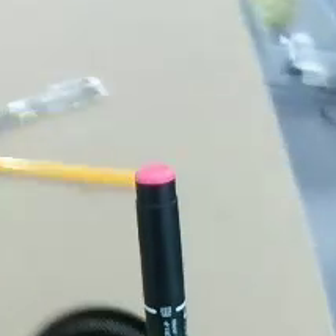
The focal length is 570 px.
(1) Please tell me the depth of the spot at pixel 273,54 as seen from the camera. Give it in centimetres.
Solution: 194.5 centimeters
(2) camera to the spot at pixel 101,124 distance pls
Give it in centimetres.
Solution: 51.5 centimeters
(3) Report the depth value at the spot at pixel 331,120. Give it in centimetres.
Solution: 196.9 centimeters
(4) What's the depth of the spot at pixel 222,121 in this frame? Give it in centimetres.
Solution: 54.5 centimeters
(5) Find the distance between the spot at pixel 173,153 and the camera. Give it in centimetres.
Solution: 50.7 centimeters
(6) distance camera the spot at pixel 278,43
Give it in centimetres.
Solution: 222.7 centimeters
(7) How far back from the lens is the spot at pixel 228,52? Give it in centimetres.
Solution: 61.7 centimeters
